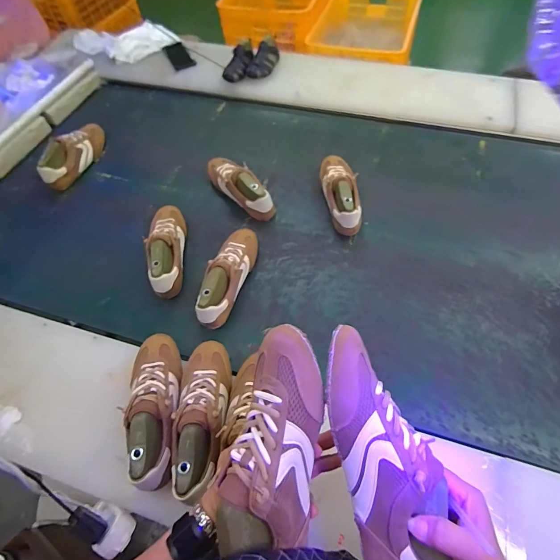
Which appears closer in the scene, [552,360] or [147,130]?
[552,360]

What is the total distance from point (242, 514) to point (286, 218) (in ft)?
2.301

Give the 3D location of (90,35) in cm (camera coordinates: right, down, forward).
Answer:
(-70.0, -90.5, 139.2)

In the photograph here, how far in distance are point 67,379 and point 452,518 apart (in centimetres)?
67.2

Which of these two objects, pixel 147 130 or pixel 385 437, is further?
pixel 147 130

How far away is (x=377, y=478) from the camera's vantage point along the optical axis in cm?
32.0

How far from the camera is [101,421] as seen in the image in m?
0.648

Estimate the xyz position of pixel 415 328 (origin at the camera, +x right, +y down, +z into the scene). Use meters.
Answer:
(0.275, 0.098, 0.709)

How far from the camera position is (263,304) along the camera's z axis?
782mm

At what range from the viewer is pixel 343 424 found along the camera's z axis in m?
0.329

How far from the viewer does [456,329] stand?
2.323 feet

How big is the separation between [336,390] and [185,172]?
87.2 cm

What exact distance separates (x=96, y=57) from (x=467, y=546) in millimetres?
1638

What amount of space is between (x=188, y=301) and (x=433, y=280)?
55.3 centimetres

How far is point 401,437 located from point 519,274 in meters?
0.648

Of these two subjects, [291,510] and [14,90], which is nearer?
[291,510]

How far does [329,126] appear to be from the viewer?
3.588 feet

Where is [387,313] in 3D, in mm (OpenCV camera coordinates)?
(226, 72, 741)

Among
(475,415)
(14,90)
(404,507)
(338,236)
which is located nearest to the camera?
(404,507)

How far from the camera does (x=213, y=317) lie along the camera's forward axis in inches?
28.51

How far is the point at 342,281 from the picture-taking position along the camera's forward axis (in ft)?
2.601

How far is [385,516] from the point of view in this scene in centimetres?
31.7

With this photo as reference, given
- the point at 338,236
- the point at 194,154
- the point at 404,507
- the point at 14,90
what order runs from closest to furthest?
the point at 404,507, the point at 338,236, the point at 194,154, the point at 14,90
